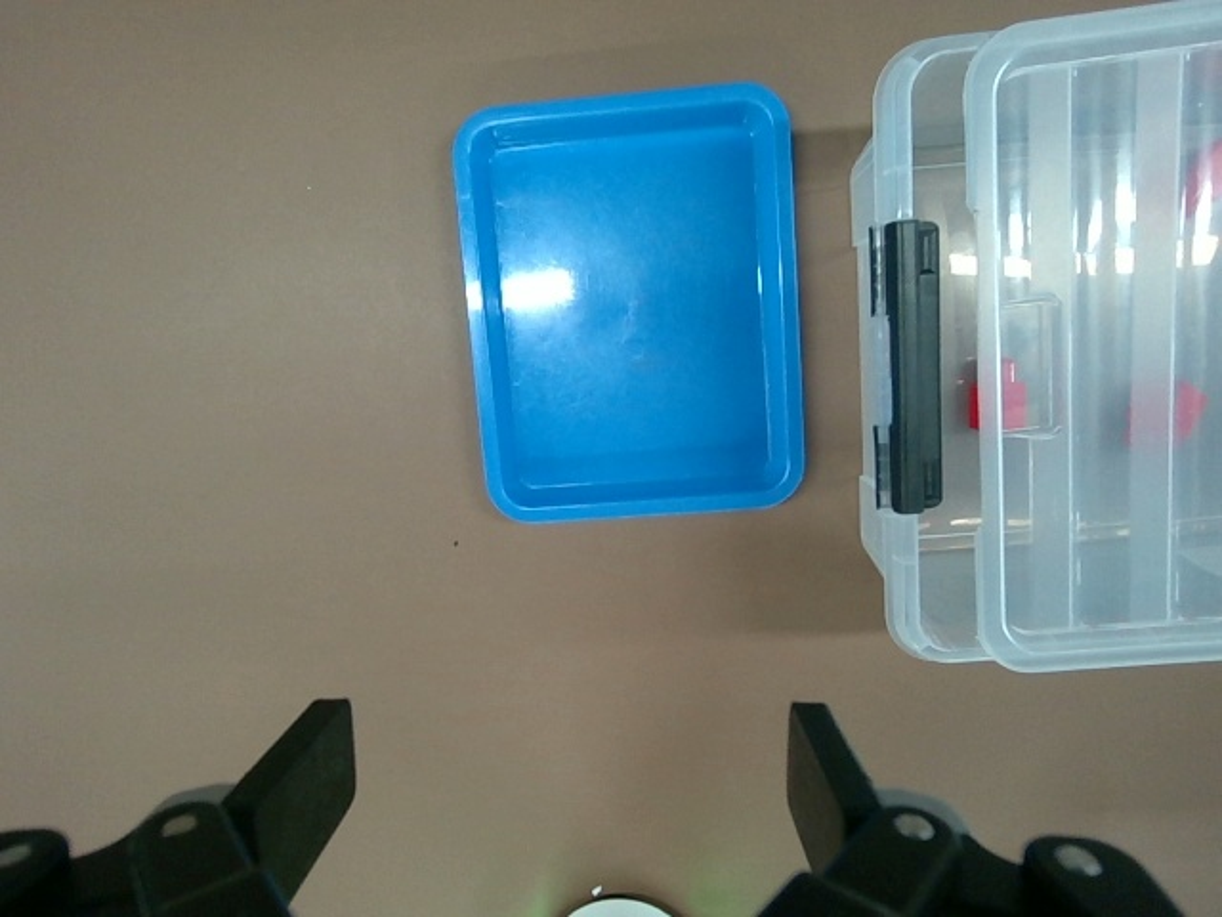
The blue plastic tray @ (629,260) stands 3cm high.
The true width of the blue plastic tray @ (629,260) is 27cm.
